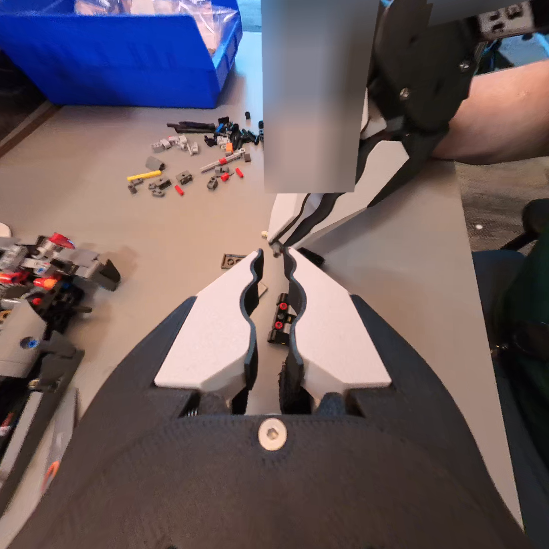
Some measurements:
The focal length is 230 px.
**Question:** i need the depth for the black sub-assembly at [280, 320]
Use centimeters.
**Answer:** 18.2 cm

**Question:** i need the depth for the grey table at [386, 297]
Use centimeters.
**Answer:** 20.5 cm

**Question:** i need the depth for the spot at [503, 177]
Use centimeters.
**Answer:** 130.0 cm

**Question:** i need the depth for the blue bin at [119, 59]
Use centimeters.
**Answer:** 30.3 cm

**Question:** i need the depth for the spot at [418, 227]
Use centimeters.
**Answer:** 24.0 cm

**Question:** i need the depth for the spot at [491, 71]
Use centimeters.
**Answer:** 156.8 cm

